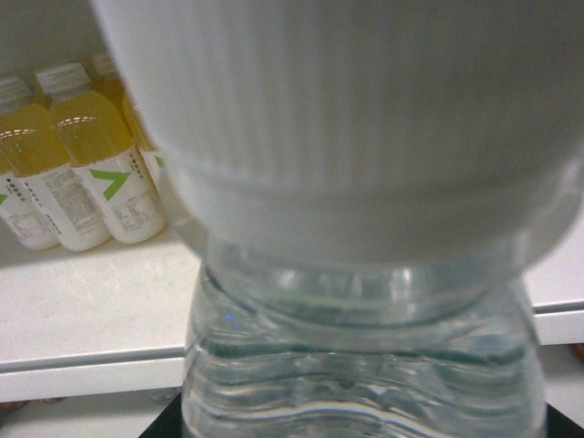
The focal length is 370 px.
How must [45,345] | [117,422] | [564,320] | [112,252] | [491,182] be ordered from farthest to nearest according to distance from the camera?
[117,422], [112,252], [45,345], [564,320], [491,182]

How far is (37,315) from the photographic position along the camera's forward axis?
0.344 metres

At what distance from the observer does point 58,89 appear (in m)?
0.341

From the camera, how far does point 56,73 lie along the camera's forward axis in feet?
1.096

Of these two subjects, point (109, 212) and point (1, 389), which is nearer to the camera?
point (1, 389)

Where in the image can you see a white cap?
(365, 164)

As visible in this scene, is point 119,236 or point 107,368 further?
point 119,236

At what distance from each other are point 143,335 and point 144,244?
139 millimetres

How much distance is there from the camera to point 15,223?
40.5cm

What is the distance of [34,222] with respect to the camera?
1.346 ft

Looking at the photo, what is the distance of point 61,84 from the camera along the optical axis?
34.1cm

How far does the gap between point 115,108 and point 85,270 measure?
0.576 feet

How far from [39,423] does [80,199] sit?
45.6 cm

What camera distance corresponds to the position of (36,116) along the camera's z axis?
13.69 inches

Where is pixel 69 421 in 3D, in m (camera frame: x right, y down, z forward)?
(-0.374, 0.317, 0.591)

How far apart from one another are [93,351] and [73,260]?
6.35 inches

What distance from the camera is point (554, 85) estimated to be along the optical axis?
0.659ft

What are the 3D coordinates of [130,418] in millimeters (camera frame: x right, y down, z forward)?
(-267, 303, 572)
